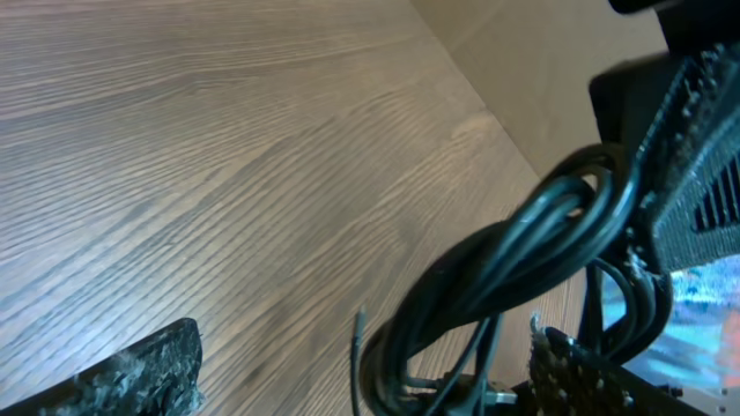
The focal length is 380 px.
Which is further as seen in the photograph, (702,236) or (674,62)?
(674,62)

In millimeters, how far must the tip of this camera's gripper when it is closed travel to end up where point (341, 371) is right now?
275

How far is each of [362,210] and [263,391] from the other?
227mm

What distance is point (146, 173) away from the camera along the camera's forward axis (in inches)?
12.14

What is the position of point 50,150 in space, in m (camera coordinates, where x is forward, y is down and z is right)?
(0.271, -0.042, -0.234)

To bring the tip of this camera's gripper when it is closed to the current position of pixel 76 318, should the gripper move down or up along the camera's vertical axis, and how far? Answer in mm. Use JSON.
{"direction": "down", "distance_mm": 37}

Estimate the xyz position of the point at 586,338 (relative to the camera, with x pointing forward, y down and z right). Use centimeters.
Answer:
(12.4, 4.3, 7.2)

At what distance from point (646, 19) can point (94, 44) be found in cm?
85.2

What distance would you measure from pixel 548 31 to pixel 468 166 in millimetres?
353

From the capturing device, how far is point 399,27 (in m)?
0.766

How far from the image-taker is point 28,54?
290 mm

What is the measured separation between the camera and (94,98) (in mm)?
307

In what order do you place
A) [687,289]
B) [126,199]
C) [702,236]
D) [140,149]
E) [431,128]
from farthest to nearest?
[687,289]
[431,128]
[140,149]
[126,199]
[702,236]

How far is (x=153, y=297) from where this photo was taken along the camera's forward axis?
272 millimetres

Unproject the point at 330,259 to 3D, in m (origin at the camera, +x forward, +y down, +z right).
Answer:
(0.392, 0.053, -0.043)

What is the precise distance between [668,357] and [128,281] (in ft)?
3.961

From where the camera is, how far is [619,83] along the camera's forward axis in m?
0.149

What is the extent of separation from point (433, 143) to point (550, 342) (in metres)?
0.573

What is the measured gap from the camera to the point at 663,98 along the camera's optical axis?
0.124 meters

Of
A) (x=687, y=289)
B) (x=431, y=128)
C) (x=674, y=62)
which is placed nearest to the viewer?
(x=674, y=62)

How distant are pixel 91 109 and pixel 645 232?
37.3cm

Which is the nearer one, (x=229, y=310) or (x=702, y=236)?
(x=702, y=236)

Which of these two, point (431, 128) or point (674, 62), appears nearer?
point (674, 62)

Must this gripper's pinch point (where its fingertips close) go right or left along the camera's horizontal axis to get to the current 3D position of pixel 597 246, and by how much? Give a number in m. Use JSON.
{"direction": "right", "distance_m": 0.054}

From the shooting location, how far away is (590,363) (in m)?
0.072

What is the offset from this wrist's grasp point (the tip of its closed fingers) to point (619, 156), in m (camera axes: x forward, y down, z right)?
(0.013, -0.049, 0.073)

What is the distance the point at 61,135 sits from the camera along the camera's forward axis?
0.280 m
